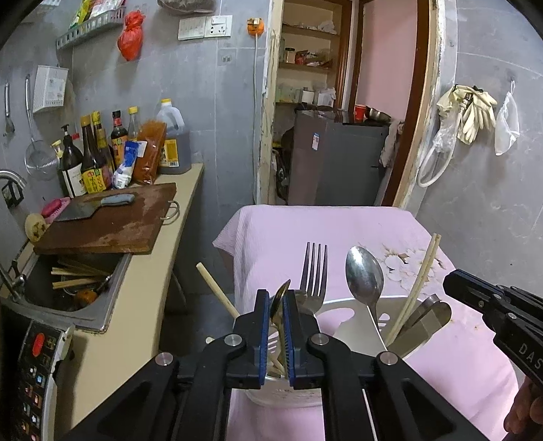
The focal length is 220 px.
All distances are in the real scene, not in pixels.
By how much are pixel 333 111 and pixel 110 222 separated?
1.726m

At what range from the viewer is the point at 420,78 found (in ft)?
2.322

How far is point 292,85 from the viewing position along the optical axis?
181.2 centimetres

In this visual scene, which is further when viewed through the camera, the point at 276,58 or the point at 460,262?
the point at 460,262

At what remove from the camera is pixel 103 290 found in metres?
0.294

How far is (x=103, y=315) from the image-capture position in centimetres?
24.7

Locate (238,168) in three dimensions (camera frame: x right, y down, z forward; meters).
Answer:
(-0.124, -0.193, 0.812)

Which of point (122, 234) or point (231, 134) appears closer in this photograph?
point (122, 234)

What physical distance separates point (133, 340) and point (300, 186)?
1.459 metres

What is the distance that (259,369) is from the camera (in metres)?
0.062

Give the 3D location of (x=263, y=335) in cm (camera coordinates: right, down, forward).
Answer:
(-0.3, 4.4, 7.8)

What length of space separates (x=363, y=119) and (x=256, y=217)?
3.813 ft

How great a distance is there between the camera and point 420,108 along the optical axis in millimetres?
767

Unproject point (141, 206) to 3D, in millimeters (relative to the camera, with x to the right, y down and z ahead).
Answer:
(-301, -38, 456)

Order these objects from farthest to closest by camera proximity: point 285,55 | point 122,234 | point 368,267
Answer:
point 285,55 → point 122,234 → point 368,267

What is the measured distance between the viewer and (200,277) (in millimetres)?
1087

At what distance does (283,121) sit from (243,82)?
4.441 ft

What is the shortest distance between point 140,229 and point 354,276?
0.394 meters

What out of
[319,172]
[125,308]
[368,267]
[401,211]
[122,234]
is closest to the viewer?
[368,267]

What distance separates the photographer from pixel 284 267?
380 millimetres

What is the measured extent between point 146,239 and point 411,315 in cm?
42.2

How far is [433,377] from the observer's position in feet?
0.653

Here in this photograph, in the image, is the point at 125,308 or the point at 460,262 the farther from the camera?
the point at 460,262
